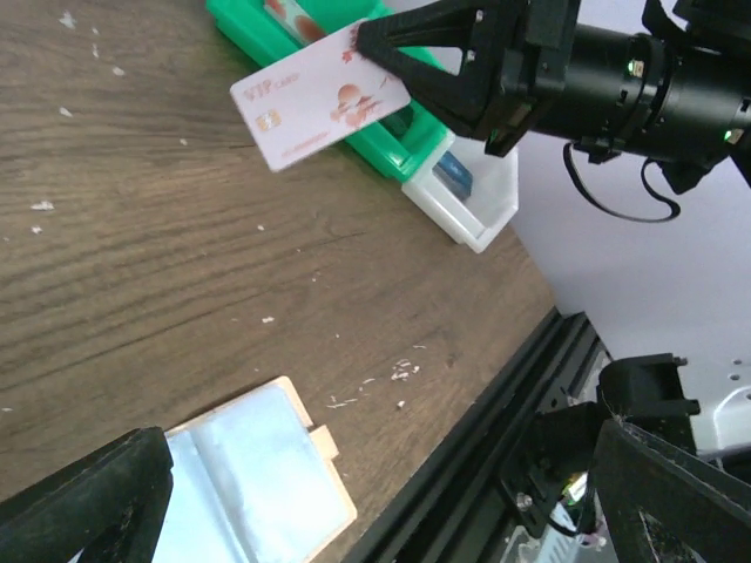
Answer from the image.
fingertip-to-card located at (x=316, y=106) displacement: Left 3.5 cm, up 5.5 cm, forward 19.1 cm.
